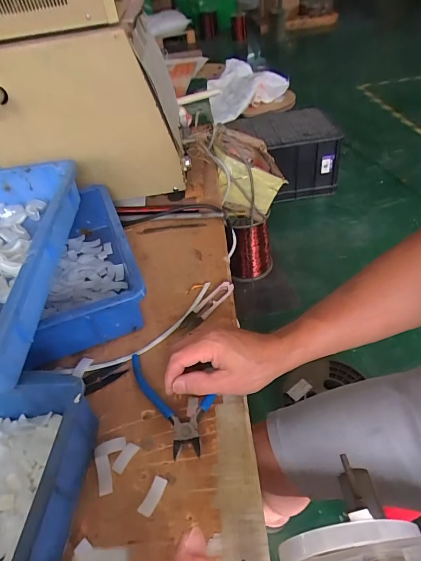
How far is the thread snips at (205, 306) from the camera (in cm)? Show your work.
Edge pixels: (179, 330), (229, 281)
Physical size ≈ 9.4 cm
Size in pixels = √((229 − 179)² + (330 − 281)²) = 70 px
Focal length ≈ 360 px
Distance = focal length × physical size ÷ size in pixels = 360 × 9.4 ÷ 70 = 48.3 cm
